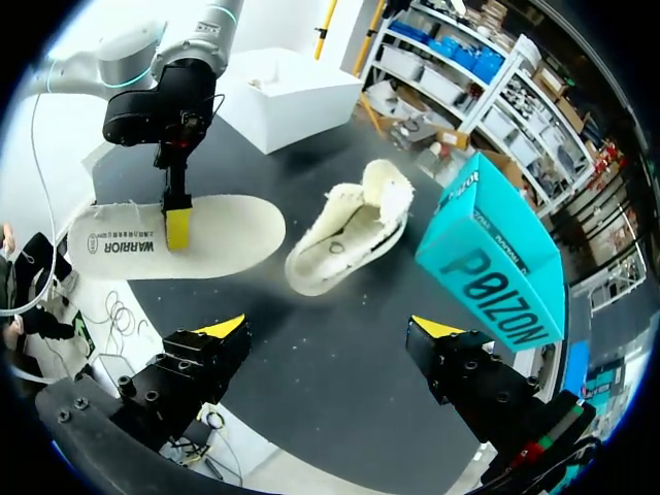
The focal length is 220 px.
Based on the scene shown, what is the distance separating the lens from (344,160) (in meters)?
0.476

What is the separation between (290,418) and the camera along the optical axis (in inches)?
8.84

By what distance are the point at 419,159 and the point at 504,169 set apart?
76.1 centimetres

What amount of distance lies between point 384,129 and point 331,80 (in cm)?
160.5

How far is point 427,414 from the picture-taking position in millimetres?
261

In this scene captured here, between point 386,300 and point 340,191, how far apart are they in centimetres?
18.9

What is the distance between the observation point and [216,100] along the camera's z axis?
423 millimetres

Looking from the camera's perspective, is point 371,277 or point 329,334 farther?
point 371,277

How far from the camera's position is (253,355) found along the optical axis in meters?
0.255

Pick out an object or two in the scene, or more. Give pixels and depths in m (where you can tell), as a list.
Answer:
- insole (227, 239): 0.200 m
- shoe (344, 239)

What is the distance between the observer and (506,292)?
285 mm

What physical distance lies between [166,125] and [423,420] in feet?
1.698

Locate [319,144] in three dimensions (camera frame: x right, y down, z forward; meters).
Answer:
(-0.028, -0.238, 0.482)

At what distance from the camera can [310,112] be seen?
42.1 centimetres

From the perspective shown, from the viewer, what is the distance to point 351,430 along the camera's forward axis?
0.760 ft

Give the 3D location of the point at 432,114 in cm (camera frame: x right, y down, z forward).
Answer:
(112.3, -143.2, 190.5)

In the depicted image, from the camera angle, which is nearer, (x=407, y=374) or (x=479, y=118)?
(x=407, y=374)

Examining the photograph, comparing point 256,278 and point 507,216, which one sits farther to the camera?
point 507,216
